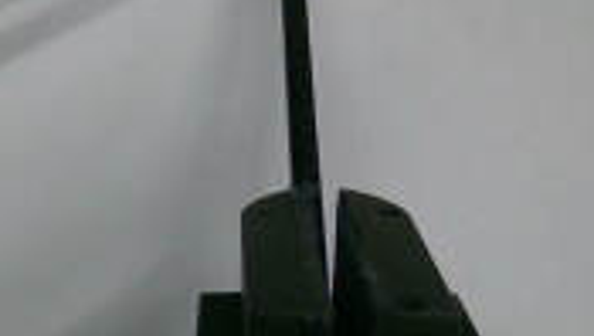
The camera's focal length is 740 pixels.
### Camera-to-pixel (483, 1) range in cm?
~21.3 centimetres

### Camera-to-thin black chopstick seen at (297, 39) range in cm?
~17.4 centimetres

### Camera-to-pixel (388, 310) range in cm?
~7.7 centimetres

### Camera-to-pixel (395, 127) range in cm?
~18.3 centimetres

### Camera-to-pixel (259, 134) range in cm?
~17.5 centimetres

